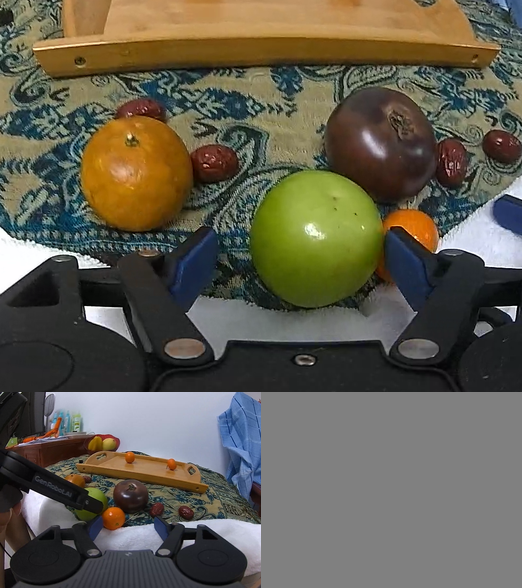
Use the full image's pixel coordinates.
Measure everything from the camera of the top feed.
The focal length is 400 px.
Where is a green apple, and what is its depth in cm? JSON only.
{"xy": [315, 239], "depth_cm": 13.6}
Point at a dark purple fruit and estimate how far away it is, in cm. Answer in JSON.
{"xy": [381, 143], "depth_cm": 20.1}
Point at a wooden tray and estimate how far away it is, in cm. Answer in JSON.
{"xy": [264, 14], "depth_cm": 32.8}
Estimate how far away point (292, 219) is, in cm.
14.0
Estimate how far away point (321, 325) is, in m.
0.162
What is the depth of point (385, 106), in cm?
21.2
